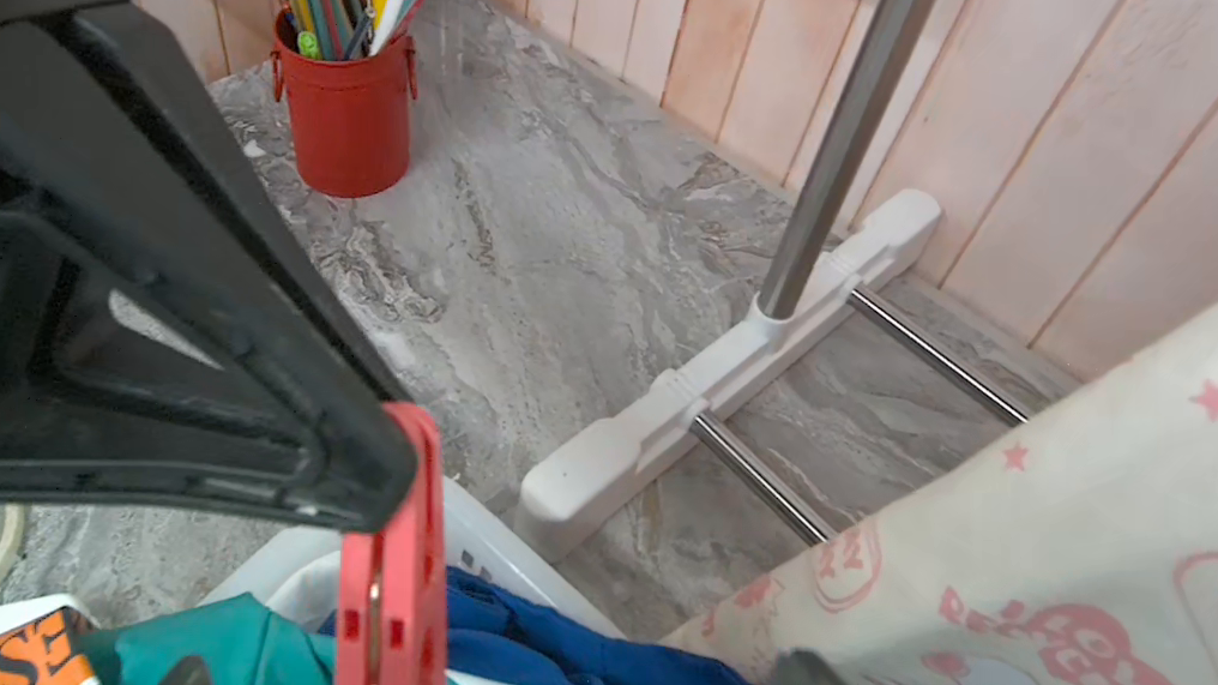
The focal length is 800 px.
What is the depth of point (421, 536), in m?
0.122
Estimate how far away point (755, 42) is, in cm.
67.2
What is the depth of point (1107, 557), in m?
0.154
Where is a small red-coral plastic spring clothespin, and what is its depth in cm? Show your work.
Pixel: (390, 629)
Opposite edges: (338, 598), (446, 598)
Apparent size = 446 - 338 = 108 px
Real size ≈ 1.6 cm
Distance from the camera = focal length * real size / apparent size = 800 * 1.6 / 108 = 11.9 cm
